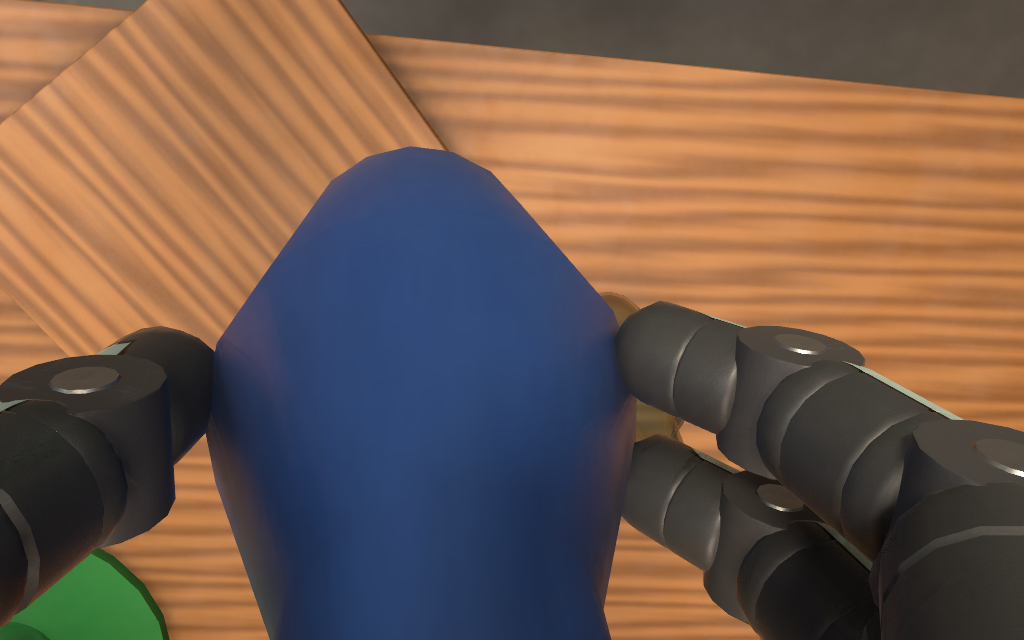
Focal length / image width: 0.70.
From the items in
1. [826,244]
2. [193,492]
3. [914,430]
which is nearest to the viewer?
[914,430]

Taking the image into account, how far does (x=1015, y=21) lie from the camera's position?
52.07 inches

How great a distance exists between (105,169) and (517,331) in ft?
1.705

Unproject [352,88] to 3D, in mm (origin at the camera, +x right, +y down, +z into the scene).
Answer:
(-114, -165, 519)

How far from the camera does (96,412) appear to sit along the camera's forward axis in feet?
0.360

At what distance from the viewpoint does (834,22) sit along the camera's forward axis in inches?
51.70

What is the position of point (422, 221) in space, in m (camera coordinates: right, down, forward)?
(-0.017, -0.019, 0.138)

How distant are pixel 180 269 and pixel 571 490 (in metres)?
0.528

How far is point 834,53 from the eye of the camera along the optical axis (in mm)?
1330

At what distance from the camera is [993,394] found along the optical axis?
24.96 inches

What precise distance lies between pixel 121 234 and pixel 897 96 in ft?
1.949

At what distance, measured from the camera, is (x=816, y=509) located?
0.357ft

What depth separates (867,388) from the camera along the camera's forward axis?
0.108 m

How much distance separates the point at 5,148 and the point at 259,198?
0.181 meters

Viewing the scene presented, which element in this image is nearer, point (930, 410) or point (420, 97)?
point (930, 410)

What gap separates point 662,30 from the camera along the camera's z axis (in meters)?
1.308

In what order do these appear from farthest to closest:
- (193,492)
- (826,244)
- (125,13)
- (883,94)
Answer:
1. (193,492)
2. (826,244)
3. (883,94)
4. (125,13)

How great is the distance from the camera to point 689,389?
131 mm

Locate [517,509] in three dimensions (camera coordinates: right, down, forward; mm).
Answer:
(1, 24, 93)

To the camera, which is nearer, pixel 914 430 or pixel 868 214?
pixel 914 430

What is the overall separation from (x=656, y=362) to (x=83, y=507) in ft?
0.313

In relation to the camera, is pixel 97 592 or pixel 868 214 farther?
pixel 97 592

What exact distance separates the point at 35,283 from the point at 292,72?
0.259m
